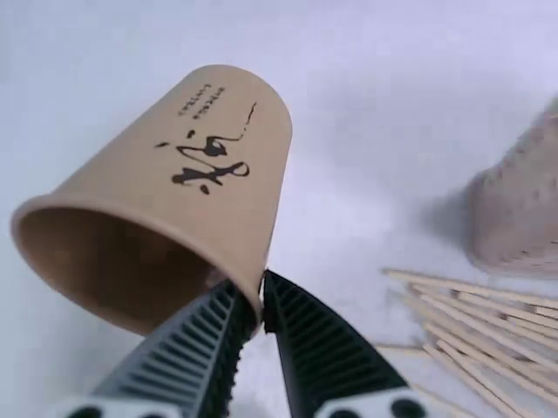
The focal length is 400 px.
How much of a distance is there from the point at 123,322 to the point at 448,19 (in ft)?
0.939

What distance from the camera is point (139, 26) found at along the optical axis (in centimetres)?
32.8

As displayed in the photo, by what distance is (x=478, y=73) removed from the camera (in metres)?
0.268

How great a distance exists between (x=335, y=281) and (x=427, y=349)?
6.6cm

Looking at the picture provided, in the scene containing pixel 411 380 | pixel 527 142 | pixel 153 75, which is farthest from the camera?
pixel 153 75

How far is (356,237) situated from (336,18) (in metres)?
0.167

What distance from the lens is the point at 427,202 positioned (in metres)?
0.258

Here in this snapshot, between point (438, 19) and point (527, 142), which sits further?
point (438, 19)

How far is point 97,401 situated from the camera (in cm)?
7.6

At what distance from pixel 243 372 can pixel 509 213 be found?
7.02 inches

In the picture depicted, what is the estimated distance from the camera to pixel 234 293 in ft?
0.385

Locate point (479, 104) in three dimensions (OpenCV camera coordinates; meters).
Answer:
(0.139, -0.066, 0.264)

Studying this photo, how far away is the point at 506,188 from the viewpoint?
7.73 inches

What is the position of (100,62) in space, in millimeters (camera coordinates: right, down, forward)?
(-139, -116, 325)

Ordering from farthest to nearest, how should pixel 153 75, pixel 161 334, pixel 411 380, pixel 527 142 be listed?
pixel 153 75, pixel 411 380, pixel 527 142, pixel 161 334

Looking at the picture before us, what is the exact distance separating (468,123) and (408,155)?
4.4 centimetres

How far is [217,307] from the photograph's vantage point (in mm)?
110

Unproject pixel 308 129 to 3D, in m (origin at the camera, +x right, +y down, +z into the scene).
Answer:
(0.027, -0.054, 0.283)

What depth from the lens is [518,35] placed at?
0.266m

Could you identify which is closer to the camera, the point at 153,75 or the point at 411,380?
the point at 411,380

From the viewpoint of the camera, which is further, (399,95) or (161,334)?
(399,95)

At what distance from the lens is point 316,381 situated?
88 mm

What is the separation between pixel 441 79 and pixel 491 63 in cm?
3.3
